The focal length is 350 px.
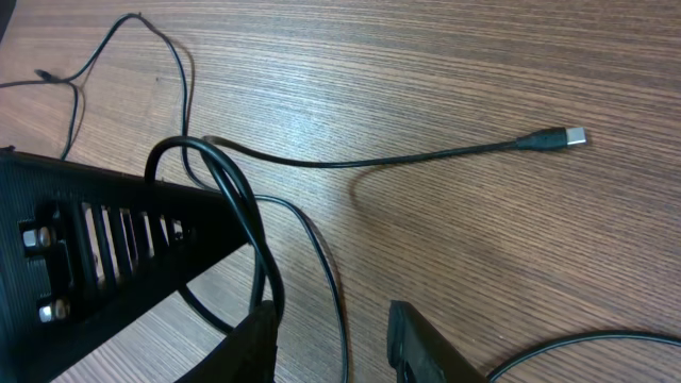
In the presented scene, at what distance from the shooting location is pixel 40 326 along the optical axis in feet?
0.304

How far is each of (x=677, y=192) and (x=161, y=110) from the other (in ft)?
1.125

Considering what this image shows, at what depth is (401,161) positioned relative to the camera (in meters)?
0.199

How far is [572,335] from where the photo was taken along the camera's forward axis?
0.153 m

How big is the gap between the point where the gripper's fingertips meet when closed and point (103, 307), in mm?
70

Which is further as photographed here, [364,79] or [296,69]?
[296,69]

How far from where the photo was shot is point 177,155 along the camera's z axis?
282 millimetres

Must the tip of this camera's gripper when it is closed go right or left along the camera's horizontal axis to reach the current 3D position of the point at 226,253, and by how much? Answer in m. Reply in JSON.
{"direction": "left", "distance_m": 0.040}

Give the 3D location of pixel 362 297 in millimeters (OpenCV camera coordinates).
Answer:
(15, 61, 198)

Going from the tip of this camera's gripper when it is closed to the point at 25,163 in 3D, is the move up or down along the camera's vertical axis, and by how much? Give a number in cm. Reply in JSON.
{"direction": "up", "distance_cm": 4.2}

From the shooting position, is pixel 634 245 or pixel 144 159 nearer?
pixel 634 245

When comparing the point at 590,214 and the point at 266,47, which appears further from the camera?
the point at 266,47

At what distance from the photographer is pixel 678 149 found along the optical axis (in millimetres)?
148

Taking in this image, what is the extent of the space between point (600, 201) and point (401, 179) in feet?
0.309

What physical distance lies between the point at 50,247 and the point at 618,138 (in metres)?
0.223

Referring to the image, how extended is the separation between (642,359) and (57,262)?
0.715 feet

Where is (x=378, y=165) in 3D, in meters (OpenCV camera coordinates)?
(0.025, -0.015, 0.205)

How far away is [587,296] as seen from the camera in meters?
0.153

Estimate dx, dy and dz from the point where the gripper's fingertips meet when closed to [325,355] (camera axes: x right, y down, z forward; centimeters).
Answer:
(-0.7, 6.2, 10.7)

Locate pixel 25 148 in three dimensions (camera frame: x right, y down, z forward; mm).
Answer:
(-360, -49, 394)

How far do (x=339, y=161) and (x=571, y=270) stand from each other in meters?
0.134

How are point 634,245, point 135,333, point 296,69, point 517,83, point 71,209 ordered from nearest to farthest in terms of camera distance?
point 71,209 → point 634,245 → point 517,83 → point 296,69 → point 135,333

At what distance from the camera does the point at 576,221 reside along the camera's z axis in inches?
6.28

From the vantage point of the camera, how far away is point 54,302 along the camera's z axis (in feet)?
0.314

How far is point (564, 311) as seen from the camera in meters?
0.156

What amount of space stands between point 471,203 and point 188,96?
0.778ft

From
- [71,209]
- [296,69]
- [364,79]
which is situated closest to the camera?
[71,209]
